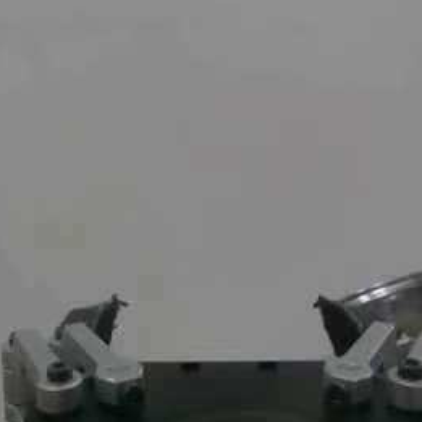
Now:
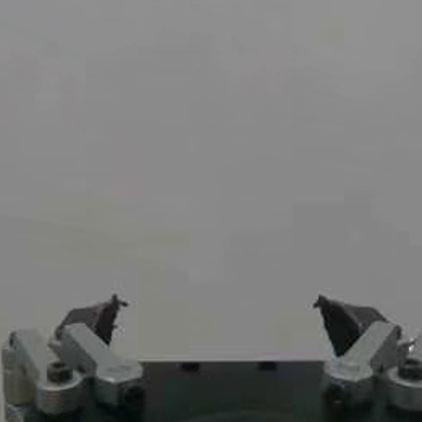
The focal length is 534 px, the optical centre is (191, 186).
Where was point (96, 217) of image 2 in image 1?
[62, 177]
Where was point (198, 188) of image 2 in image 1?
[164, 148]
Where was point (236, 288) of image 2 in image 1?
[202, 246]
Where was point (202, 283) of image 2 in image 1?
[168, 242]
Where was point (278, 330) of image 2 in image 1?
[242, 287]
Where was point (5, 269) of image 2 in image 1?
out of view
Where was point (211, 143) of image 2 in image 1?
[177, 103]
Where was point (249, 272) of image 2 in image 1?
[214, 231]
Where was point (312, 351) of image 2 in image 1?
[275, 307]
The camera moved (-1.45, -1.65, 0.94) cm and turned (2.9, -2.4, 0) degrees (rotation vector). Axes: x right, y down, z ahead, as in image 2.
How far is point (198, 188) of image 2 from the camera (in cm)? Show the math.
Same point in image 1: (164, 148)
Lens distortion: small
With the camera's turn undone = (164, 148) rotated by (-2.9, 2.4, 0) degrees = (186, 175)
Shift in y = 175 - 188 = -13 px
Pixels from centre = 175 - 186 = -11 px
Depth = (focal length * move down - pixels from centre * move ahead) / shift = (534 * (-1.65) - (-11) * 0.94) / (-13) = (-881.1 - (-10.34)) / (-13) = -870.76 / (-13) = 67.0 cm
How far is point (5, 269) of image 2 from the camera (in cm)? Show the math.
Same point in image 1: out of view, so can't triangulate
Estimated depth: about 67.0 cm
